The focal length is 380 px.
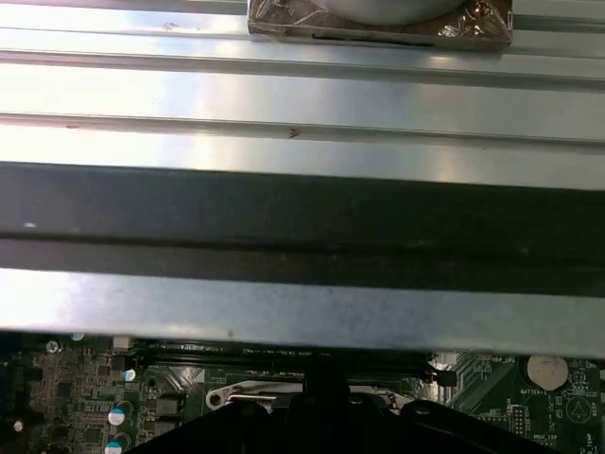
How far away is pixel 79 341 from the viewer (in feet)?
0.605

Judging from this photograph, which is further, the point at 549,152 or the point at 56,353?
the point at 549,152

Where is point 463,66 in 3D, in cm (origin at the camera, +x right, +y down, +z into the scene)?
(10.0, -10.1, 22.8)

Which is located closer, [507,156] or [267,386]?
[267,386]

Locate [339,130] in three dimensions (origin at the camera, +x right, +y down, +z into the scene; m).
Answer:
(0.023, -0.060, 0.222)

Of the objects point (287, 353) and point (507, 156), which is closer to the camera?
point (287, 353)

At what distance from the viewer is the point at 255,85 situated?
22.5 centimetres

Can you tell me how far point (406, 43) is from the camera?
228mm

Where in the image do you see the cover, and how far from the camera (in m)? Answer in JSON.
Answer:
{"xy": [248, 392], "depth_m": 0.182}

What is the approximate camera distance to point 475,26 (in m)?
0.220

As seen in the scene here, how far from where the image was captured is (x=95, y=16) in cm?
23.1

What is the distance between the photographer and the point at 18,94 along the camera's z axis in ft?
0.730

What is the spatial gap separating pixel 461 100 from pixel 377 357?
0.158m

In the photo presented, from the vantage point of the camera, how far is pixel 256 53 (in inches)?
8.98

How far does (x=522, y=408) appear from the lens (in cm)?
18.3

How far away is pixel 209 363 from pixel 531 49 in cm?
26.3

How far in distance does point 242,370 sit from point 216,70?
0.173 metres

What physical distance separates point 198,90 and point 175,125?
25mm

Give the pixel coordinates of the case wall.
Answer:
[302,218]
